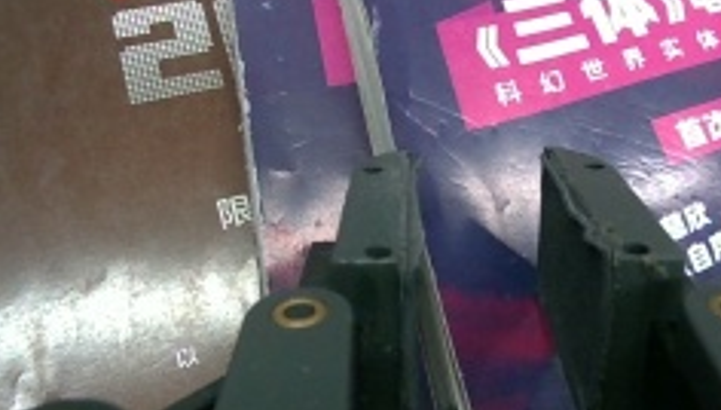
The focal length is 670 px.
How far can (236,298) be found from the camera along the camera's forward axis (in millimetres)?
117

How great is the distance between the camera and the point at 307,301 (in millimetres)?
71

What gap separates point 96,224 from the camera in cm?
12.0

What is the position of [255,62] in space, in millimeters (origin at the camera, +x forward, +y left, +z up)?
(129, 20, 27)

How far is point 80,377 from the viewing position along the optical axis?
0.110 metres

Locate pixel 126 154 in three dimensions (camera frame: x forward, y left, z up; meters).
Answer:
(0.126, 0.042, 0.009)

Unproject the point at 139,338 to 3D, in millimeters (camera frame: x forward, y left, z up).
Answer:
(113, 35, -21)

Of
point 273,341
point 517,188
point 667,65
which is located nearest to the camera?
point 273,341

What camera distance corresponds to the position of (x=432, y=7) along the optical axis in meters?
0.127

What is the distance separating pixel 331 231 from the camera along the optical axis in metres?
0.116

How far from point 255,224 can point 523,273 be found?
48 millimetres

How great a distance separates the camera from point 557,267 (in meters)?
0.089

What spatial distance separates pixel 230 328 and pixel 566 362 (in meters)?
0.056

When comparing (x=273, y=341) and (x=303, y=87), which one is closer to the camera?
(x=273, y=341)

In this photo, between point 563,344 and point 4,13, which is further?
point 4,13

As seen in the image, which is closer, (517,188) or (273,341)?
(273,341)

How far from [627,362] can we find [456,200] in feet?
0.132

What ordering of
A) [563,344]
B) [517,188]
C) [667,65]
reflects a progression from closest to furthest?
[563,344]
[517,188]
[667,65]

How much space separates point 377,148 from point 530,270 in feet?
0.103

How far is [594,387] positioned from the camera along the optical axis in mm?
76

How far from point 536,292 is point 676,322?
0.030 metres

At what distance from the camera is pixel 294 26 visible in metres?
0.133

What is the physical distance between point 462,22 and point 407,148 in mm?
33
